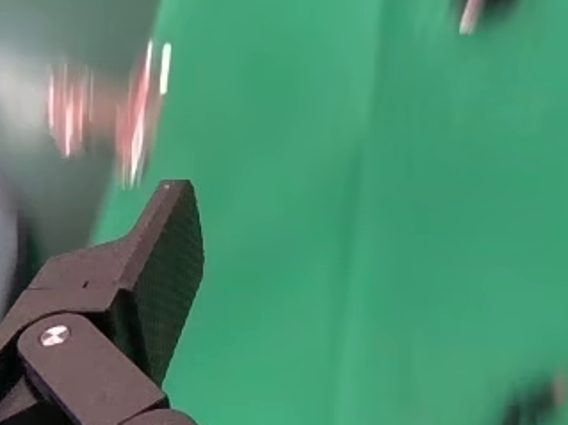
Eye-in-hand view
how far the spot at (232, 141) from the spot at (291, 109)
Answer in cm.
roughly 3.9 cm
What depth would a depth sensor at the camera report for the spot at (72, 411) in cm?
roughly 9.3 cm
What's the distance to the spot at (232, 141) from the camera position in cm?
roughly 44.7 cm
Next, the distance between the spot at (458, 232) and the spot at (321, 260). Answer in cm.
roughly 8.2 cm
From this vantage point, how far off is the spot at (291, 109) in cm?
roughly 45.3 cm
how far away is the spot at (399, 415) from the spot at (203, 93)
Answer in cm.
roughly 20.9 cm
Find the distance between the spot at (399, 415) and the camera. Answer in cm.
roughly 42.0 cm
